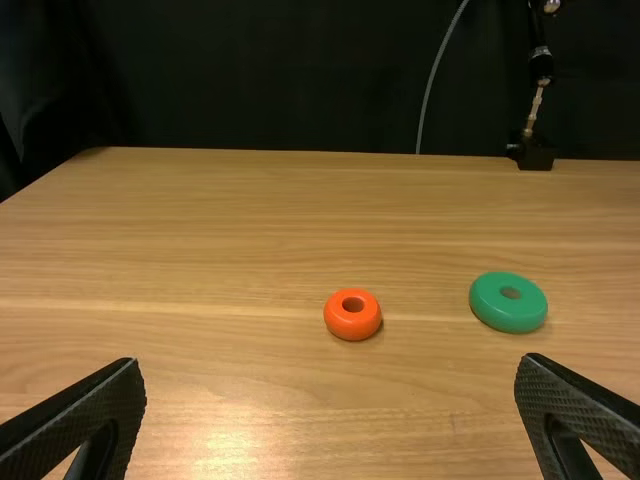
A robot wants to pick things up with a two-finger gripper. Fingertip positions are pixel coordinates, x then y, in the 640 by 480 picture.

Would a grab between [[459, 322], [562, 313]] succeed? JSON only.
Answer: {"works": true}

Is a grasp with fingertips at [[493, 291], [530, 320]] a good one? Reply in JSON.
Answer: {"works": false, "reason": "too_narrow"}

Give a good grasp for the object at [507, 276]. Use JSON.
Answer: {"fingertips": [[456, 289], [558, 326]]}

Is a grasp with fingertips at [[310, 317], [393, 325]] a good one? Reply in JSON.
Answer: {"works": true}

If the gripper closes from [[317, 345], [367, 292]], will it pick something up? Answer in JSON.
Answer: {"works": true}

